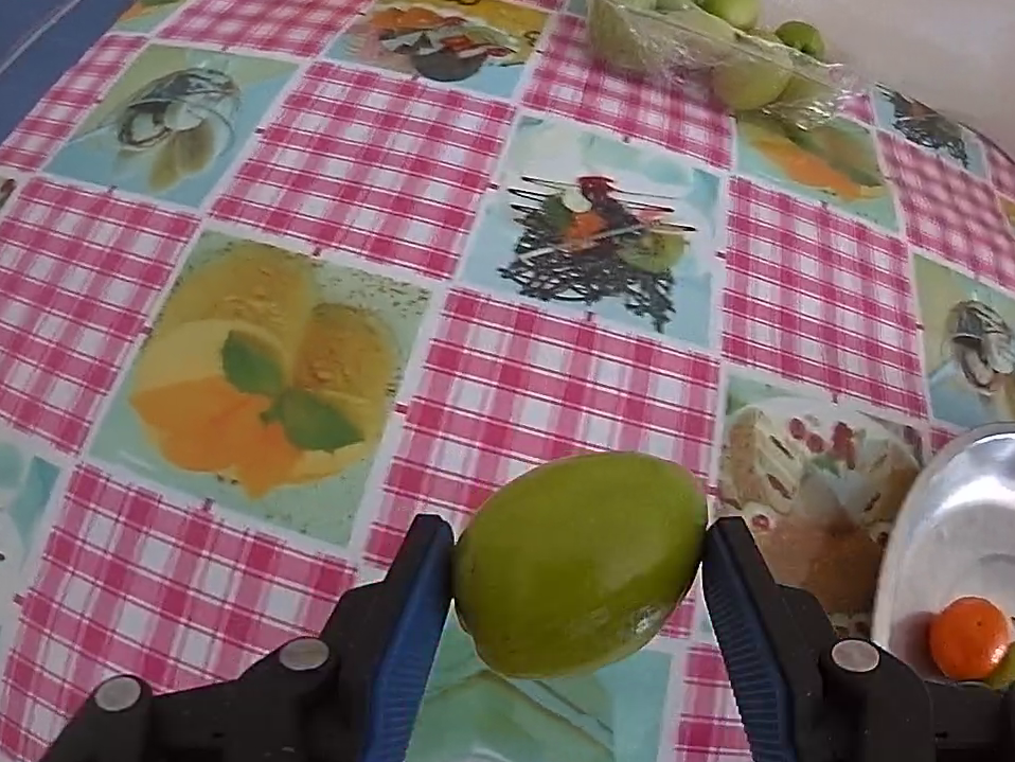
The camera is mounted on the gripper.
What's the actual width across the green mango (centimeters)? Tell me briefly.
The green mango: about 4.3 centimetres.
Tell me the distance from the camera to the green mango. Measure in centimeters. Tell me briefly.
It's 9.6 centimetres away.
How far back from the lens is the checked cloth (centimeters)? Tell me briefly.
Approximately 29.7 centimetres.
